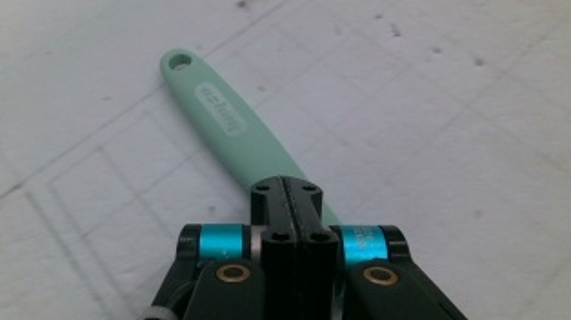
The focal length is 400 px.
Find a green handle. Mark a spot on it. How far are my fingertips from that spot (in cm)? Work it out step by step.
Where the fingertips would meet: at (279, 219), depth ≈ 11.4 cm
Green handle: at (250, 151), depth ≈ 10.8 cm
Ahead = object depth - fingertip depth = 10.8 - 11.4 = -0.6 cm
Right of the fingertips ≈ -0.8 cm
Down from the fingertips ≈ -1.9 cm
Distance = sqrt(ahead^2 + right^2 + down^2) = sqrt((-0.6)^2 + (-0.8)^2 + (-1.9)^2) = 2.1 cm
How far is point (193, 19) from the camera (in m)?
0.16
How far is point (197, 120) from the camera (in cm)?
12.9
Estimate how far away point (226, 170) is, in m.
0.12
